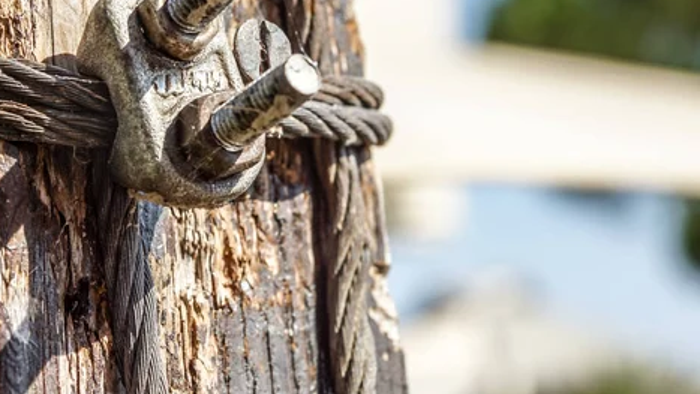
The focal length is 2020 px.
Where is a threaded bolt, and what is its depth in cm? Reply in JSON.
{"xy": [264, 102], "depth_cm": 40.6}
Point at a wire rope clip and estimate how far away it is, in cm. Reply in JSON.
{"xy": [189, 80], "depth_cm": 44.2}
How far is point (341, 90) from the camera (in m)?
0.488
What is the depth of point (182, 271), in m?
0.458
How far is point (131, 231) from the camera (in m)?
0.439
